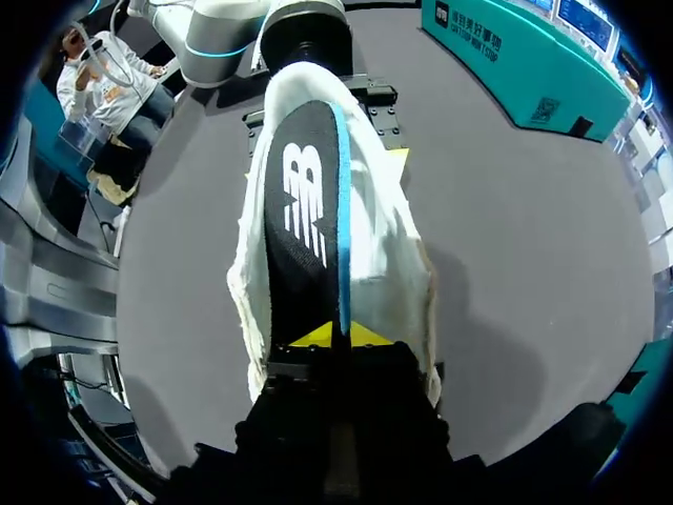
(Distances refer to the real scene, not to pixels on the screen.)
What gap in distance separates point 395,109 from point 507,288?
21.8 cm

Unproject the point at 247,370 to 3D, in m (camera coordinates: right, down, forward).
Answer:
(-0.081, 0.111, 0.158)

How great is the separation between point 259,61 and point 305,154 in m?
0.19

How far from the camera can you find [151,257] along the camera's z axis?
21.7 cm

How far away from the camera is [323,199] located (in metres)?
0.09

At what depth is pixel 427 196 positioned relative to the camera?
18.1 cm

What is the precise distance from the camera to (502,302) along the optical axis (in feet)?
0.47

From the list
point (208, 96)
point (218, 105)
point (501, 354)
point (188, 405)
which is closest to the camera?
point (501, 354)

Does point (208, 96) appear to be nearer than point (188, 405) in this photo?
No

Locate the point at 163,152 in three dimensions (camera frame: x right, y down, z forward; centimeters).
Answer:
(-33.1, -16.8, 29.2)

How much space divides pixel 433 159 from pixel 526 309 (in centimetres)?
16.4

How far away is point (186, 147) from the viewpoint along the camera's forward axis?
27.3 cm

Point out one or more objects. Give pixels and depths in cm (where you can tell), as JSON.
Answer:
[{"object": "insole", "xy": [305, 211], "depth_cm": 9.5}, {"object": "shoe", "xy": [394, 241]}]

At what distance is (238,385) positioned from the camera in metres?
0.15

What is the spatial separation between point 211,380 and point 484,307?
252 millimetres

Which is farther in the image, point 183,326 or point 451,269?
point 183,326

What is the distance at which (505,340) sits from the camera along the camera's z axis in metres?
0.13

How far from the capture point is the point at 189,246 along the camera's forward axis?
8.19 inches
